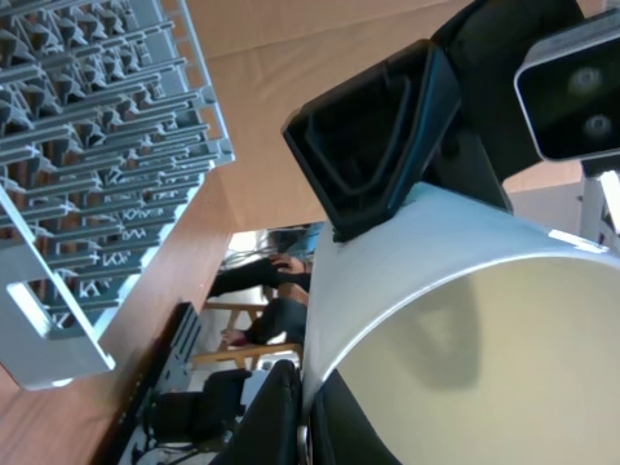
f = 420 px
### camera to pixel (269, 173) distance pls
37.2 inches.

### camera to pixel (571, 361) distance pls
3.9 inches.

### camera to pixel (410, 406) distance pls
4.9 inches.

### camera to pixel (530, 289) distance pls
4.4 inches.

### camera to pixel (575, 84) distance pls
6.0 inches.

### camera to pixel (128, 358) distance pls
21.5 inches.

